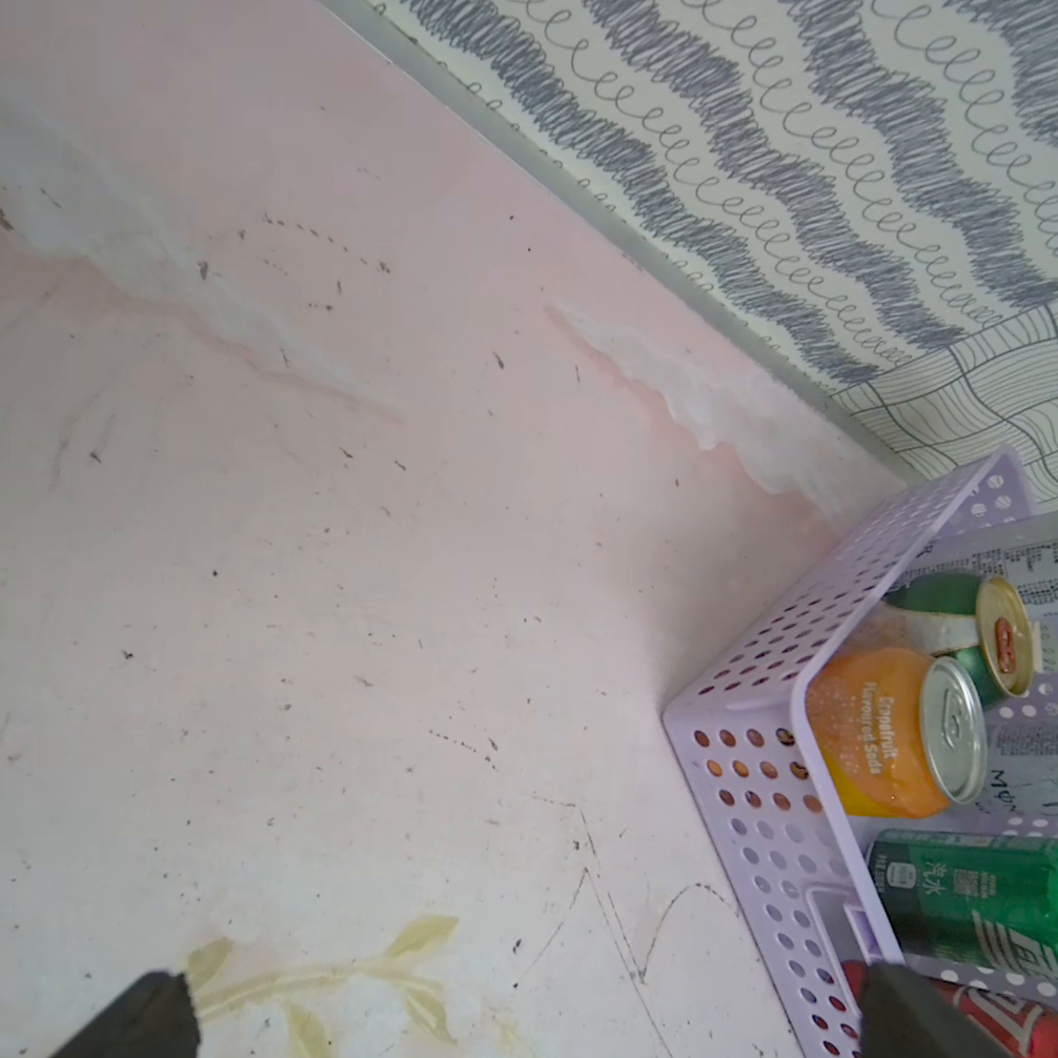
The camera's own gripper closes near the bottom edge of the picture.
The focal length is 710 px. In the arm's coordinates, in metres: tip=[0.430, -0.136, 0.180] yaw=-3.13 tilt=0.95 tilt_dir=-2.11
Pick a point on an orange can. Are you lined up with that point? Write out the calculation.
Orange can: at (891, 706)
Spot straight below the gripper: (215, 914)
Gap right in the picture ≈ 0.240 m
Gap up in the picture ≈ 0.072 m
Picture right, in the arm's axes = (cos(yaw), sin(yaw)) = (cos(-3.13), sin(-3.13)) = (-1.000, -0.012)
Picture up, in the arm's axes = (-sin(yaw), cos(yaw)) = (0.012, -1.000)
Move = gap right × picture right + gap up × picture up = 0.240 × (-1.000, -0.012) + 0.072 × (0.012, -1.000) = (-0.239, -0.075) m
Goal = tip + move = (0.430, -0.136) + (-0.239, -0.075) = (0.191, -0.211) m
Distance to move = √((-0.239)² + (-0.075)²) = 0.250 m
Lined up (within 0.02 m)? 0.250 ≥ 0.02, so no
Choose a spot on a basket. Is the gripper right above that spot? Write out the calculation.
Basket: at (786, 837)
Spot straight below the gripper: (215, 914)
Gap right in the picture ≈ 0.230 m
Gap up in the picture ≈ 0.022 m
Picture right, in the arm's axes = (cos(yaw), sin(yaw)) = (cos(-3.13), sin(-3.13)) = (-1.000, -0.012)
Picture up, in the arm's axes = (-sin(yaw), cos(yaw)) = (0.012, -1.000)
Move = gap right × picture right + gap up × picture up = 0.230 × (-1.000, -0.012) + 0.022 × (0.012, -1.000) = (-0.230, -0.025) m
Goal = tip + move = (0.430, -0.136) + (-0.230, -0.025) = (0.200, -0.161) m
Distance to move = √((-0.230)² + (-0.025)²) = 0.231 m
Lined up (within 0.02 m)? 0.231 ≥ 0.02, so no
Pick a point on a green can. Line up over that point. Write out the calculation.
Green can: at (1011, 902)
Spot straight below the gripper: (215, 914)
Gap right in the picture ≈ 0.322 m
Gap up in the picture ≈ -0.005 m
Picture right, in the arm's axes = (cos(yaw), sin(yaw)) = (cos(-3.13), sin(-3.13)) = (-1.000, -0.012)
Picture up, in the arm's axes = (-sin(yaw), cos(yaw)) = (0.012, -1.000)
Move = gap right × picture right + gap up × picture up = 0.322 × (-1.000, -0.012) + (-0.005) × (0.012, -1.000) = (-0.322, 0.001) m
Goal = tip + move = (0.430, -0.136) + (-0.322, 0.001) = (0.108, -0.135) m
Distance to move = √((-0.322)² + 0.001²) = 0.322 m
Already lined up (within 0.02 m)? 0.322 ≥ 0.02, so no
